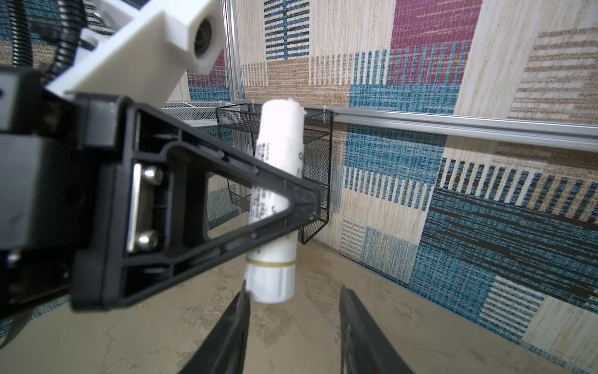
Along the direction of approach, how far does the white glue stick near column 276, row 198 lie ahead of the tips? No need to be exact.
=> Looks like 1 inch.
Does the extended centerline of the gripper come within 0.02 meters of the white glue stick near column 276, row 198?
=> no
